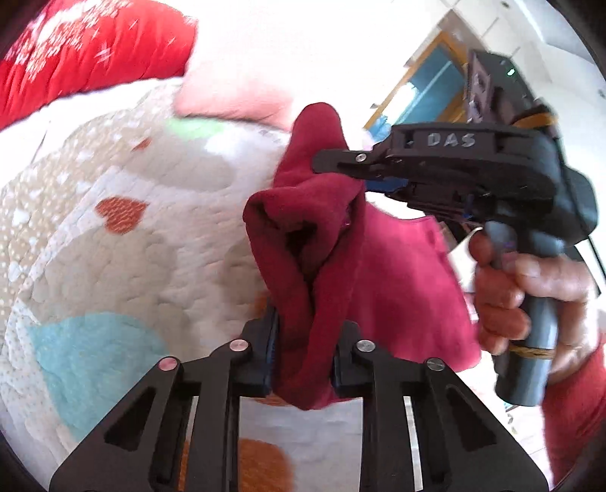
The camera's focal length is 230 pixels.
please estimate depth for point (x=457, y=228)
1.809 m.

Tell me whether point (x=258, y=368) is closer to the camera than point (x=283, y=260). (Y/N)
Y.

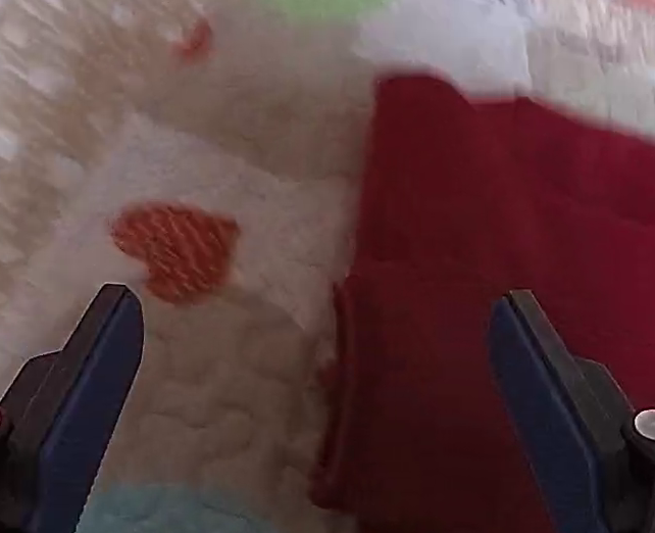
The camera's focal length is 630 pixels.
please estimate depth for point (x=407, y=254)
0.219 m.

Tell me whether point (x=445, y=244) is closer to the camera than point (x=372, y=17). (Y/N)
Y.

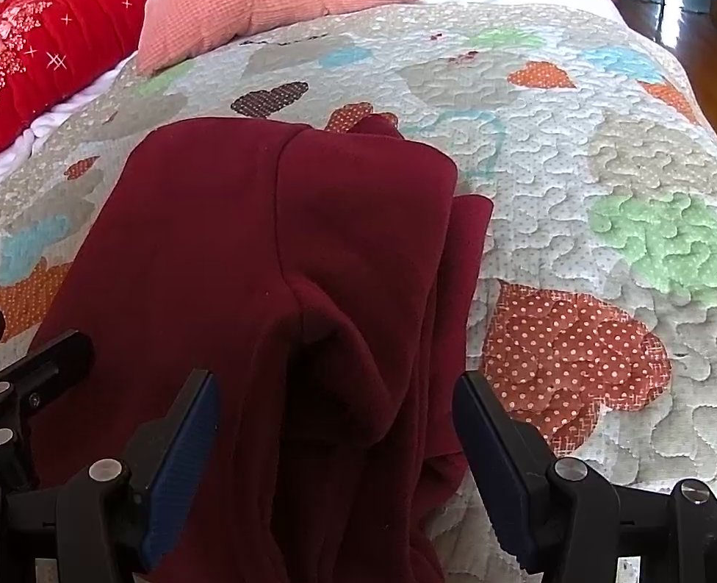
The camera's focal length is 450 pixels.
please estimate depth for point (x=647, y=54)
0.395 m.

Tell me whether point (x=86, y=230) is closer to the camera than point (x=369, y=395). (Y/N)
N.

